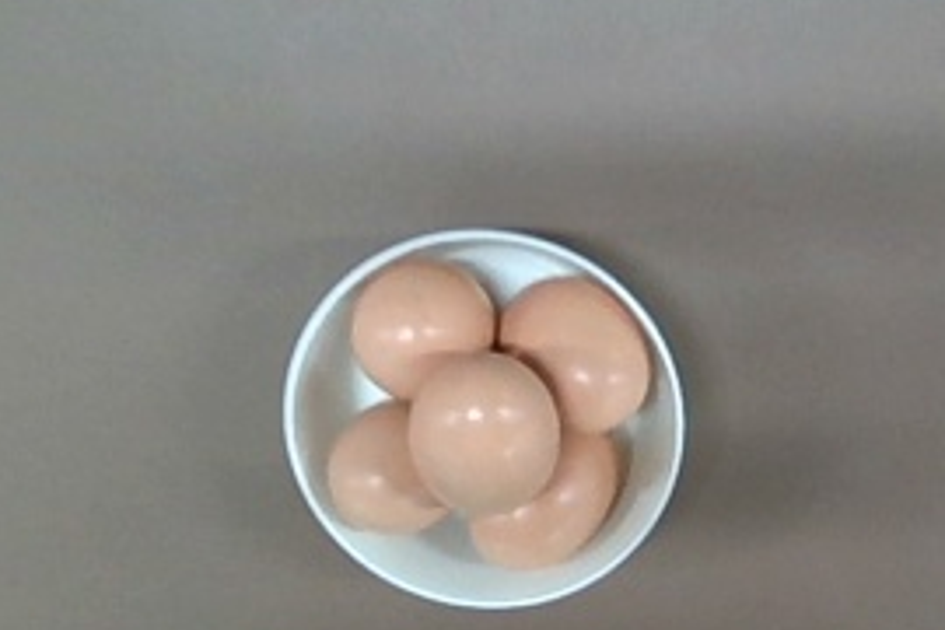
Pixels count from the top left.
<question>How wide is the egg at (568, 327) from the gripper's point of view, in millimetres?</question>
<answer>31 millimetres.</answer>
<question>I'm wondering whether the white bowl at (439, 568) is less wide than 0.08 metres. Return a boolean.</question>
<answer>False</answer>
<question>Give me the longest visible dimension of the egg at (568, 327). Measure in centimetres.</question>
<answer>5 centimetres.</answer>
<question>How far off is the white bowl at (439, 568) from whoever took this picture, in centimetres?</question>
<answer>43 centimetres.</answer>
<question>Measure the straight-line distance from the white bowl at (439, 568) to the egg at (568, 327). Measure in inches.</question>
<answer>4 inches.</answer>
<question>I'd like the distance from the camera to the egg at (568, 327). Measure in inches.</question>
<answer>16 inches.</answer>
